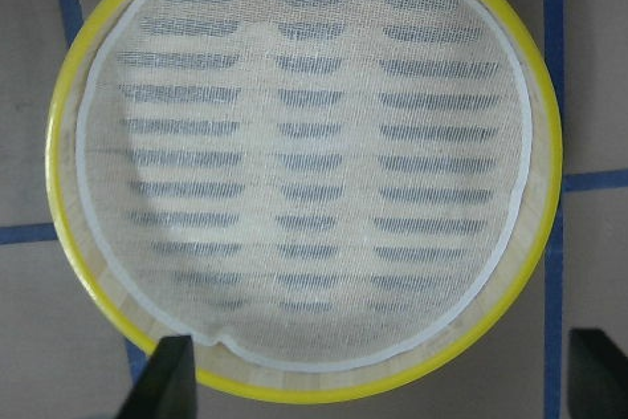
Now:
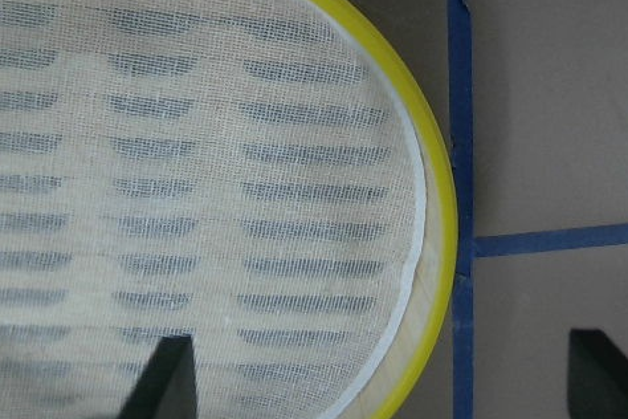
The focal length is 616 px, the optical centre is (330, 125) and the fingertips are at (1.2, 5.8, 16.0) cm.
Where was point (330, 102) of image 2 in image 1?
[452, 58]
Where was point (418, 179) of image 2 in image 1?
[525, 119]
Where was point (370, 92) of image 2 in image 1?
[486, 48]
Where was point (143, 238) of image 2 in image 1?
[301, 171]
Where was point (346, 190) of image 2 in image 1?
[463, 130]
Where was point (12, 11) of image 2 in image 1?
out of view
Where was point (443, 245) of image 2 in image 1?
[551, 169]
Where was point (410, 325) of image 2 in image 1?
[519, 239]
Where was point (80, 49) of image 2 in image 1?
[256, 19]
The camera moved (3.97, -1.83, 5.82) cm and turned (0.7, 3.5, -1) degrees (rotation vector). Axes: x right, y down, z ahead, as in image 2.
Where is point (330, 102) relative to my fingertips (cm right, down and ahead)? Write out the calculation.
Match in image 1: (452, 58)
Lens distortion: small
With the camera's turn undone = (452, 58) rotated by (-0.7, -3.5, 1) degrees = (414, 68)
Parallax in x = 414 - 330 = 84 px
Pixels from centre = 414 - 330 = 84 px
Depth = (focal length × move right - pixels from centre × move ahead) / parallax = (616 × 3.97 - 84 × 5.82) / 84 = (2445.52 - 488.88) / 84 = 1956.64 / 84 = 23.3 cm
Right of the camera = (x - centre x) × depth / focal length = (330 - 330) × 23.3 / 616 = 0.0 cm
Down from the camera = (y - centre y) × depth / focal length = (102 - 125) × 23.3 / 616 = -0.9 cm
Offset = (right, down, depth) - fingertips = (0.0, -0.9, 23.3) - (1.2, 5.8, 16.0) = (-1.2, -6.7, 7.3) cm
Between the fingers? no
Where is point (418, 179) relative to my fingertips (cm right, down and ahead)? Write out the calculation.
Match in image 1: (525, 119)
Lens distortion: small
With the camera's turn undone = (525, 119) rotated by (-0.7, -3.5, 1) degrees = (484, 130)
Parallax in x = 484 - 418 = 66 px
Pixels from centre = 484 - 330 = 154 px
Depth = (focal length × move right - pixels from centre × move ahead) / parallax = (616 × 3.97 - 154 × 5.82) / 66 = (2445.52 - 896.28) / 66 = 1549.24 / 66 = 23.5 cm
Right of the camera = (x - centre x) × depth / focal length = (418 - 330) × 23.5 / 616 = 3.4 cm
Down from the camera = (y - centre y) × depth / focal length = (179 - 125) × 23.5 / 616 = 2.1 cm
Offset = (right, down, depth) - fingertips = (3.4, 2.1, 23.5) - (1.2, 5.8, 16.0) = (2.2, -3.7, 7.5) cm
Between the fingers? no
